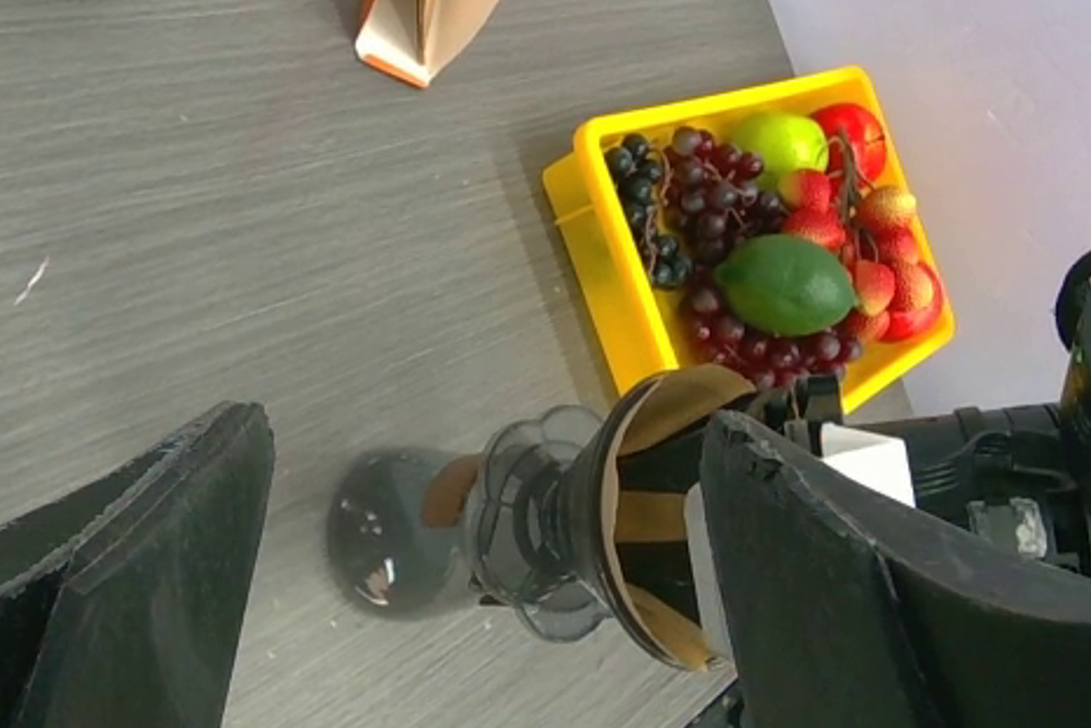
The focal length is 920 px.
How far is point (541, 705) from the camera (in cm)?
52.1
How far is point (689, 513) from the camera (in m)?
0.291
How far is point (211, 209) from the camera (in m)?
0.462
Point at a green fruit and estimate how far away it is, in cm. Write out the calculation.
Pixel: (785, 284)
Edge pixels: (734, 310), (837, 259)
Size in the image = √((837 − 734)² + (310 − 259)²) = 115 px
Real size ≈ 7.4 cm
Depth = focal length × real size / size in the image = 920 × 7.4 / 115 = 59.2 cm
